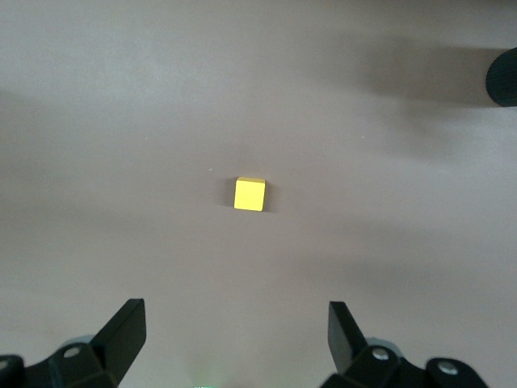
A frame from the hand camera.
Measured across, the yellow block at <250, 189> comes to 4.9cm.
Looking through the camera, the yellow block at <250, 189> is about 54.1cm away.
